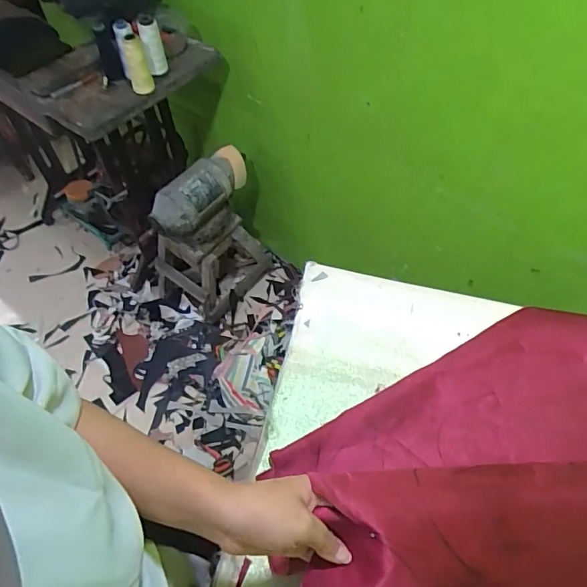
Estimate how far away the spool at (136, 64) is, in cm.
96.4
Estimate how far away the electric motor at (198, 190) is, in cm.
121.2
